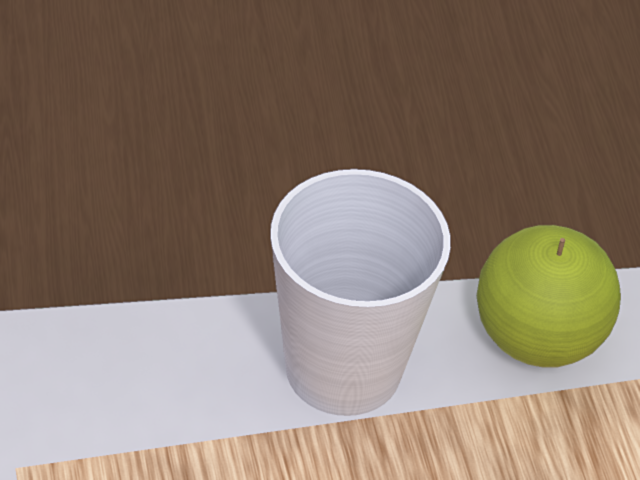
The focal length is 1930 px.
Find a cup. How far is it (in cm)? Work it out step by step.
Location: (354, 260)
Opposite edges: (352, 170), (379, 406)
Apparent size = √((379 - 352)² + (406 - 170)²) = 238 px
Actual size ≈ 11.7 cm
Depth = focal length · actual size / apparent size = 1930 · 11.7 / 238 = 94.9 cm
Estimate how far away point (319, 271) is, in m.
0.932
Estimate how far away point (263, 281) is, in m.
2.057
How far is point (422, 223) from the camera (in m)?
0.895
